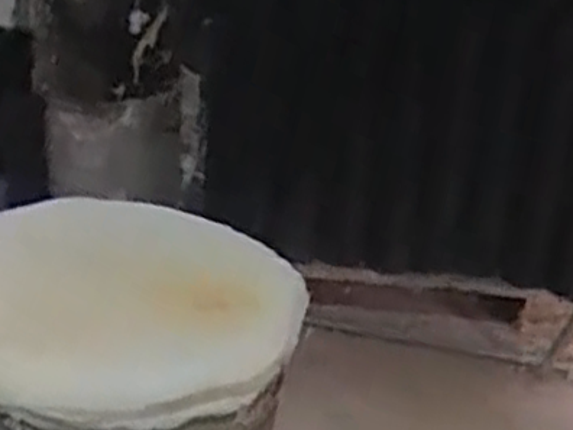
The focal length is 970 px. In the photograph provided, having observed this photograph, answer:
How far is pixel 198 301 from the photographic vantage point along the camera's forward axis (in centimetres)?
112.7

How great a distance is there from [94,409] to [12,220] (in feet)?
1.385

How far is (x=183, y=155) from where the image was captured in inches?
115.47

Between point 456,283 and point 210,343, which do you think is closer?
point 210,343

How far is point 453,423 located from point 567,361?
0.314 meters

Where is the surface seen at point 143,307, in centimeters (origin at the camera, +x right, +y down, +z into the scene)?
(-16.1, 10.5, 111.0)

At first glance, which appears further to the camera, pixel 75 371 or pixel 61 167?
pixel 61 167

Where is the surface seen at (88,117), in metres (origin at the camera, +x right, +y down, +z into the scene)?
(-0.516, -0.254, 2.574)

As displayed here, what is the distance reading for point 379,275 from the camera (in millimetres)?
2254

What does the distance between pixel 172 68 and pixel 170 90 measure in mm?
246

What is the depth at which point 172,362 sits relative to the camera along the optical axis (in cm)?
98.3

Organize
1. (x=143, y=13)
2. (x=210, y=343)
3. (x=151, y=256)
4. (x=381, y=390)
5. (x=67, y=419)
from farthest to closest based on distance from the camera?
(x=143, y=13) → (x=381, y=390) → (x=151, y=256) → (x=210, y=343) → (x=67, y=419)

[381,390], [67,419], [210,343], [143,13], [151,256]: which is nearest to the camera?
[67,419]

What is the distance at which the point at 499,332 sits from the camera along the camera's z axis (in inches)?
91.32

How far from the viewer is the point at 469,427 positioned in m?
2.160

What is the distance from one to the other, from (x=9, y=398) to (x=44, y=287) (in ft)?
0.754

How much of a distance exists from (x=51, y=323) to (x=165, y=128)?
156.2 centimetres

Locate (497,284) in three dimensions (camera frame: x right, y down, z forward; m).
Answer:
(0.475, 0.157, 2.158)

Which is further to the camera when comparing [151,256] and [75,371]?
[151,256]

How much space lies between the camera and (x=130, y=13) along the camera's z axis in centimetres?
249.0

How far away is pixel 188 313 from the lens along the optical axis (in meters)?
1.106

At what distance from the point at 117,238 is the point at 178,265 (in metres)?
0.106

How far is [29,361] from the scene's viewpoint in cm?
96.6
